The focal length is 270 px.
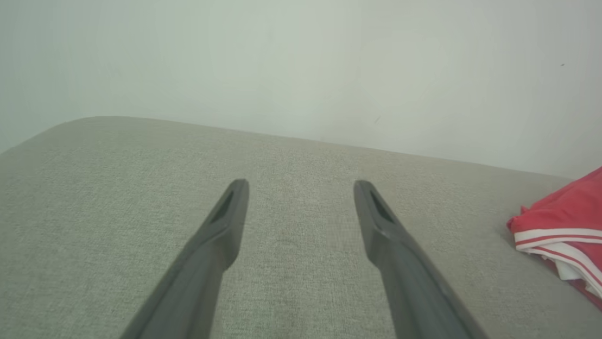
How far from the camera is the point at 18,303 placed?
0.15 metres

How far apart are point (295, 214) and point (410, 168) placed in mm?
225

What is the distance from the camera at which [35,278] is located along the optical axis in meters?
0.17

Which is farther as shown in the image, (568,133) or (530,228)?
(568,133)

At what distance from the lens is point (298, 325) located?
0.17 m

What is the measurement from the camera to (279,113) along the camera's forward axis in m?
0.60

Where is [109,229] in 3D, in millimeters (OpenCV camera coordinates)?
(-160, 50, 210)

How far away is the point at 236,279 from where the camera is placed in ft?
0.63

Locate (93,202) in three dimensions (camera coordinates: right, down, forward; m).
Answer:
(-0.194, 0.030, 0.234)

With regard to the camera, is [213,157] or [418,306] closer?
[418,306]

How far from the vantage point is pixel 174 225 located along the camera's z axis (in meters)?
0.22

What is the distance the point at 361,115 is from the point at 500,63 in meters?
0.31

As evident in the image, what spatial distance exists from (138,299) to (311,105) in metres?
0.50

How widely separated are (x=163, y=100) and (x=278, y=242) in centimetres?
48.9

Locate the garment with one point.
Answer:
[590,228]

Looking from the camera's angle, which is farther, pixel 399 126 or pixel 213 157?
pixel 399 126

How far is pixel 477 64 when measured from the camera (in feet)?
1.88

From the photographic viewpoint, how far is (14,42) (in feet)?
1.58
